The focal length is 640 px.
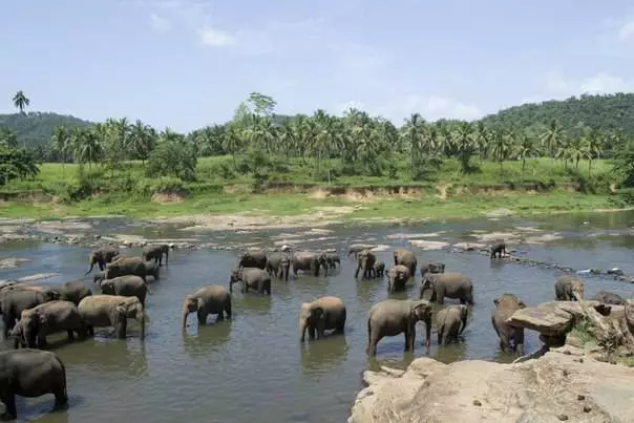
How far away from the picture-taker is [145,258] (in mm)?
38219

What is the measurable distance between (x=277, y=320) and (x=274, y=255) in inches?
396

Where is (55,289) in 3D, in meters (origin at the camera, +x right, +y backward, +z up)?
(-10.03, -24.58, -2.97)

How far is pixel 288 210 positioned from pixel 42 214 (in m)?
29.0

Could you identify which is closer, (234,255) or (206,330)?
(206,330)

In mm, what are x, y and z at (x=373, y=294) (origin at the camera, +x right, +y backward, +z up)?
(2613, -29875, -3859)

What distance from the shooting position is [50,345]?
21.0 metres

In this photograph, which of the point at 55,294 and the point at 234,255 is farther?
the point at 234,255

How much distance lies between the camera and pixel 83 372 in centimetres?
1889

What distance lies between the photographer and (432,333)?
2255 cm

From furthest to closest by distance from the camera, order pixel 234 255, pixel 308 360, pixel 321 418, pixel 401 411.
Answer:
pixel 234 255, pixel 308 360, pixel 321 418, pixel 401 411

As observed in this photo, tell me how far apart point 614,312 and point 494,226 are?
46.0 metres

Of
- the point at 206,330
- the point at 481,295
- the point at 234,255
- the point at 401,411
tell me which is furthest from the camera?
the point at 234,255

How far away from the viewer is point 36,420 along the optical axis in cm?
1524

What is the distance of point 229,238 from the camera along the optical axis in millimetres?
53625

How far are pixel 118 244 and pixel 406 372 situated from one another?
37157 mm

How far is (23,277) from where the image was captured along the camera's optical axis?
3516 cm

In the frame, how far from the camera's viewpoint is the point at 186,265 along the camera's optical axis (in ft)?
130

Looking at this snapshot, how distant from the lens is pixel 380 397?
1447 cm

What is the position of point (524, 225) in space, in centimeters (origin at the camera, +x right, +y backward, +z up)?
(2030, -6288, -134)

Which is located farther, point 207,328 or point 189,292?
point 189,292

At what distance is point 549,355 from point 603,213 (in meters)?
69.7

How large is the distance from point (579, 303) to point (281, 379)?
324 inches
